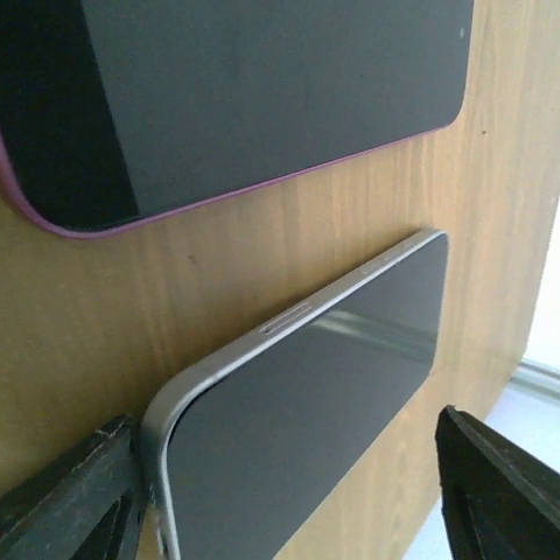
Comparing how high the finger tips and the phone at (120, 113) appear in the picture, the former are lower.
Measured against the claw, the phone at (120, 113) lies left.
